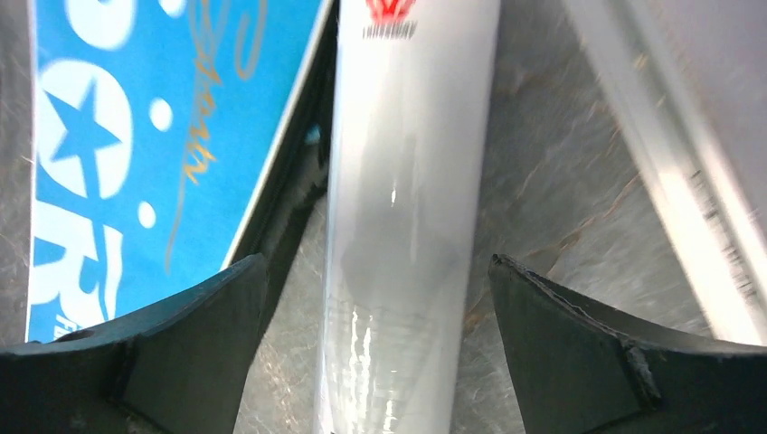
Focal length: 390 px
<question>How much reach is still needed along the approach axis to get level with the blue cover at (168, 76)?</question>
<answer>0.126 m</answer>
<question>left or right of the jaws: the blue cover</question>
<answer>left</answer>
